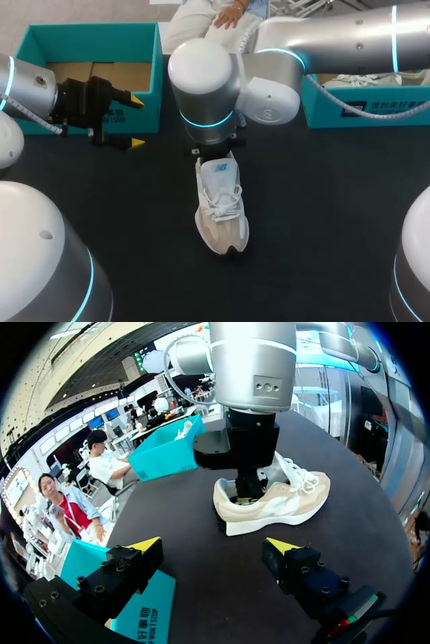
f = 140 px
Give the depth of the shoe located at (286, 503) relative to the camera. Approximately 24.7 centimeters.
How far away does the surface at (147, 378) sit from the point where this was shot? 514.3 centimeters.
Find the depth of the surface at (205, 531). The camera is 33.3 centimeters from the surface at (205, 531).
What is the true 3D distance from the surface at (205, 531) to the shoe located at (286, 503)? Somewhere around 19.6 centimeters.
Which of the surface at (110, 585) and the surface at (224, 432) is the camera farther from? That would be the surface at (224, 432).
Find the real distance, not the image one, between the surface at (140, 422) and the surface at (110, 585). 286.5 centimeters or so.
